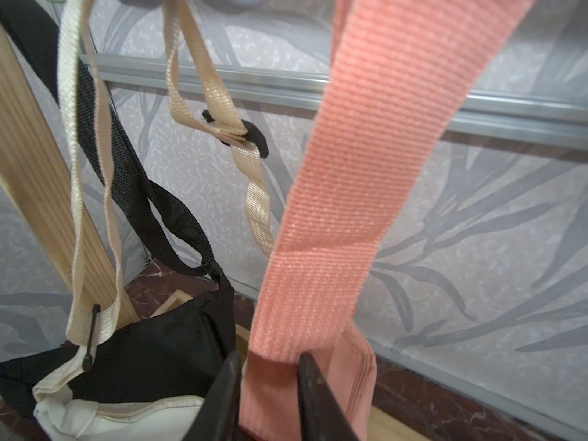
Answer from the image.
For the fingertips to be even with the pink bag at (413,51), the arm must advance 0.6 centimeters.
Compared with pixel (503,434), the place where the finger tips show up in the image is higher.
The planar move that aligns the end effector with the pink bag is 3.4 centimeters to the right and 9.5 centimeters up.
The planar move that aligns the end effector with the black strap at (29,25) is 11.8 centimeters to the left and 11.4 centimeters up.
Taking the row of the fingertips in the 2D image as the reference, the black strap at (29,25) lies above it.
